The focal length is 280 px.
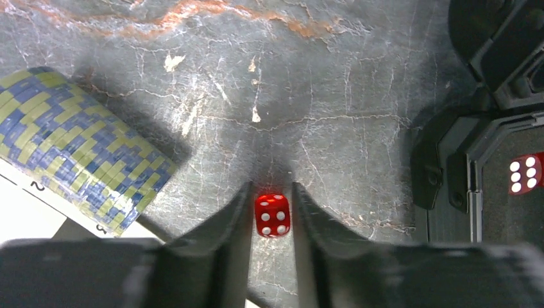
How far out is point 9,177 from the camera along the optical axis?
0.448 feet

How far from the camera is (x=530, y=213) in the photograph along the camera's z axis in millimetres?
136

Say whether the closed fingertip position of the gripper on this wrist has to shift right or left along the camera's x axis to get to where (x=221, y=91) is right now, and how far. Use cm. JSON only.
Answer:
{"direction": "left", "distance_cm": 2.5}

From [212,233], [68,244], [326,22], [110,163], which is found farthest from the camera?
[326,22]

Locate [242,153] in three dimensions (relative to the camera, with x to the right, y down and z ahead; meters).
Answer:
(-0.018, -0.001, 0.147)

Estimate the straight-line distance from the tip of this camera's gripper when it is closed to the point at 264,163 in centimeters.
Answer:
1.5

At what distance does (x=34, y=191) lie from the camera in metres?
0.139

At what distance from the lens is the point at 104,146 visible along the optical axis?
10.6 centimetres

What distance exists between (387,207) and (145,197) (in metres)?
0.130

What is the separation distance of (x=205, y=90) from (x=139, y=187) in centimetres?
5.7

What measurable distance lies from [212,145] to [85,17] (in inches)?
3.22

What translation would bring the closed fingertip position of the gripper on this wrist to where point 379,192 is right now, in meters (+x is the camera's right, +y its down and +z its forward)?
(0.062, 0.003, 0.011)

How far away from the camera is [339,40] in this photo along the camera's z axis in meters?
0.138

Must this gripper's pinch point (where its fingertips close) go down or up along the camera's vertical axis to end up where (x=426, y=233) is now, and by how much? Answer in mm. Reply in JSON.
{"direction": "down", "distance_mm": 23}

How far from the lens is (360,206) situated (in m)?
0.161

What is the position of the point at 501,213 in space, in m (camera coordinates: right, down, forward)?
(0.090, 0.023, 0.109)

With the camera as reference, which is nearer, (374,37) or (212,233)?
(212,233)

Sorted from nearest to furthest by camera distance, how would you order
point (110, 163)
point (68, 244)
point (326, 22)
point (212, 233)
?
point (68, 244) < point (212, 233) < point (110, 163) < point (326, 22)

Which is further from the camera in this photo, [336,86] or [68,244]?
[336,86]

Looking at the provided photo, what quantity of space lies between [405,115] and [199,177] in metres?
0.116

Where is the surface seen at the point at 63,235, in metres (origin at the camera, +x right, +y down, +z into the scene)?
(-0.113, 0.043, 0.146)

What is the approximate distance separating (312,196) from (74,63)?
0.447ft

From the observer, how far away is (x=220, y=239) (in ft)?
0.252

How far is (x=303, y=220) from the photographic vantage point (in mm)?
94

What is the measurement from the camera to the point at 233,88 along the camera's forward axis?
13.9 centimetres

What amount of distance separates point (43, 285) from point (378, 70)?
0.492 feet

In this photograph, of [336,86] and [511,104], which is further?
[336,86]
